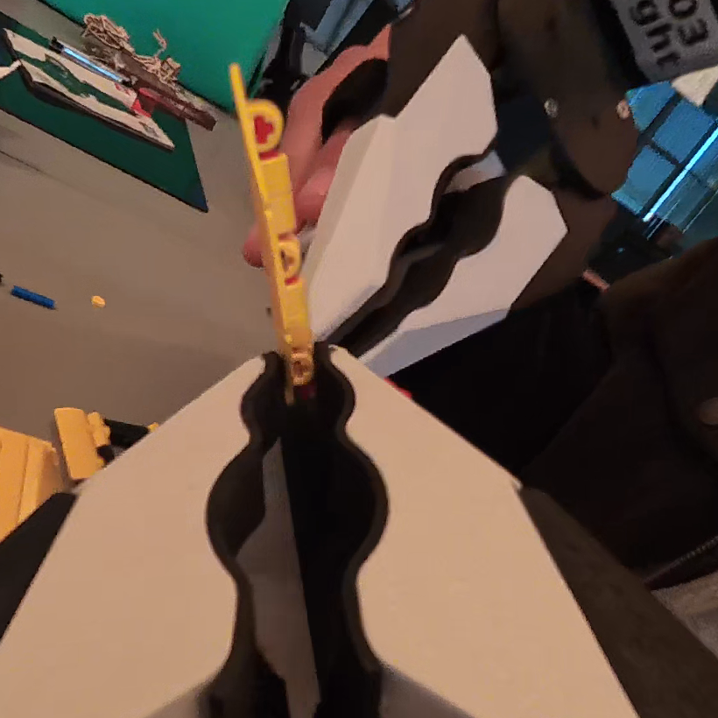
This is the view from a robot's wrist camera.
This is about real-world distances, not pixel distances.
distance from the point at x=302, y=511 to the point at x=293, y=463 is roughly 4.2 centimetres
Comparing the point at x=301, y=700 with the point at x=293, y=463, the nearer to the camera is the point at x=301, y=700.
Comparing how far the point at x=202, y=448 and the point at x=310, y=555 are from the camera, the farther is the point at x=310, y=555.
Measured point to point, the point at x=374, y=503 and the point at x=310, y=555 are 25.5 centimetres apart.
